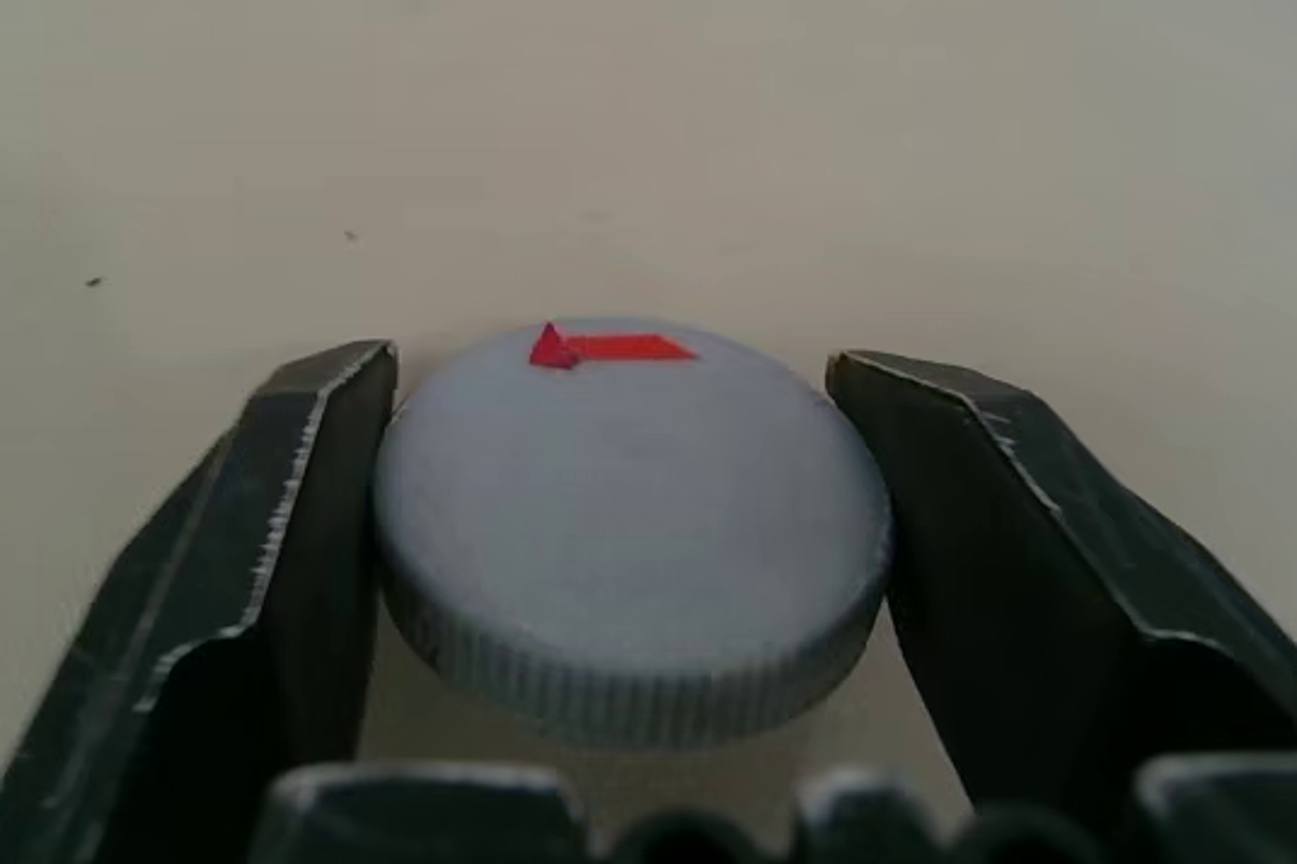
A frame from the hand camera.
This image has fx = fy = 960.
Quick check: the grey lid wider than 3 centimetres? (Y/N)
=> Y
